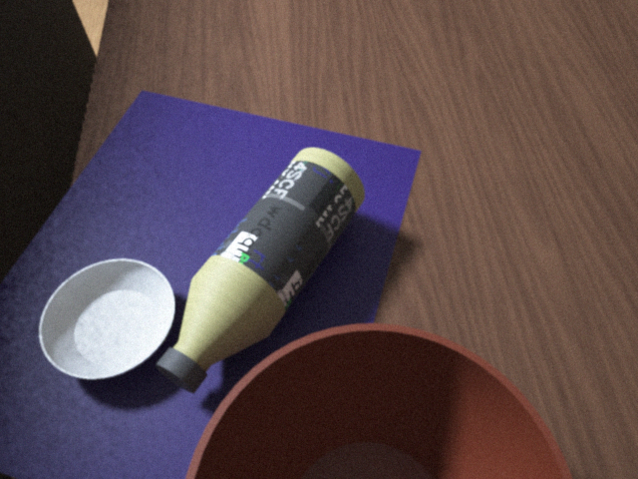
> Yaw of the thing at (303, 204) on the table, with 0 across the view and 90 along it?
59°
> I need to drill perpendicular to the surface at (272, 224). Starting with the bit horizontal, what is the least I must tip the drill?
89°
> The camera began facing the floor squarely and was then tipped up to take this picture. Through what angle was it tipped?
34°
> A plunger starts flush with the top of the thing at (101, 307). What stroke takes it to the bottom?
1.8cm
